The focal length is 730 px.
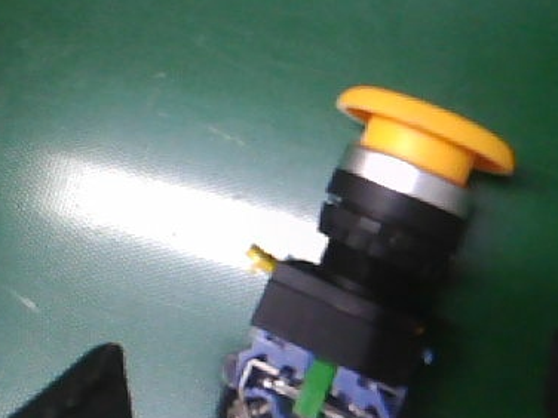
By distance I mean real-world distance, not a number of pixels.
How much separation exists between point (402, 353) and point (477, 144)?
0.137ft

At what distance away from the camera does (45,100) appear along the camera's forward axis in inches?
7.39

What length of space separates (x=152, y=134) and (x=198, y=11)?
0.108 ft

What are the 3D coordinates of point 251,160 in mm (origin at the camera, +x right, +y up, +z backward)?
(-7, 12, -176)

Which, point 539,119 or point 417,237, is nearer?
point 417,237

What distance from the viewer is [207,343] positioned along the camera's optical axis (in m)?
0.173

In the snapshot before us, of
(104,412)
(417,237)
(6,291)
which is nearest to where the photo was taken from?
(104,412)

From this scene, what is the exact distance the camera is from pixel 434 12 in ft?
0.564

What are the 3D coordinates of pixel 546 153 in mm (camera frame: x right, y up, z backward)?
(61, 13, -163)

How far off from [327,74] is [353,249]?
0.054 m

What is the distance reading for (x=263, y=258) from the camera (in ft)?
0.544

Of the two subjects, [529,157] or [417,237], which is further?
[529,157]

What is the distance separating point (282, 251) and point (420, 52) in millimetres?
57

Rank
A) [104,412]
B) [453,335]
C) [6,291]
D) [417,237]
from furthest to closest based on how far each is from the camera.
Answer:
[6,291] → [453,335] → [417,237] → [104,412]

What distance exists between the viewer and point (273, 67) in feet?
0.583

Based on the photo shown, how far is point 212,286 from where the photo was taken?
0.572 feet

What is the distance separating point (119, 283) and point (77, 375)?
3.02 inches

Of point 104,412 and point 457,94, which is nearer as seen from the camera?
point 104,412

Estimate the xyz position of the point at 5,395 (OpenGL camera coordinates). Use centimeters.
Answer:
(-6.4, -4.4, -18.0)

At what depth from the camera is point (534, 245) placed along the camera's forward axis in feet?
0.530

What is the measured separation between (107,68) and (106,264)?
0.049 m

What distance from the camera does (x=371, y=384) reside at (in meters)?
0.135

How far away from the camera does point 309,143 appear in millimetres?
174
